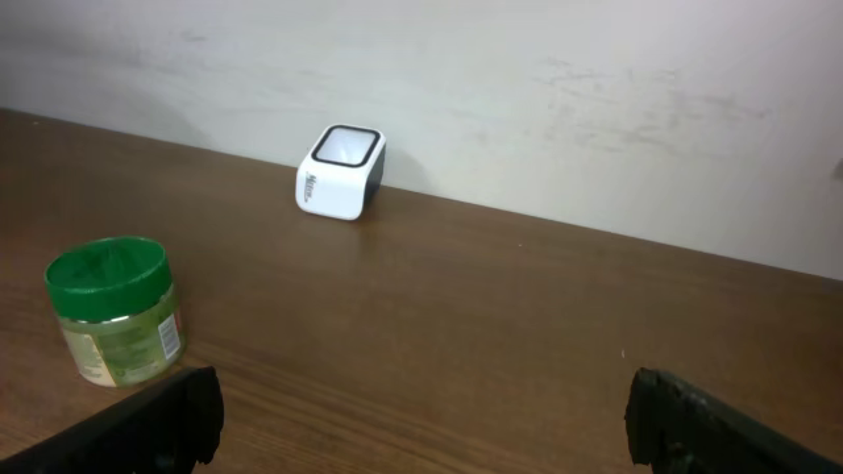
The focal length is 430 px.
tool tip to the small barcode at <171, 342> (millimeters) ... 276
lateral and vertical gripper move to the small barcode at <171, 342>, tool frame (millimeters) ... 177 to the left, 125 down
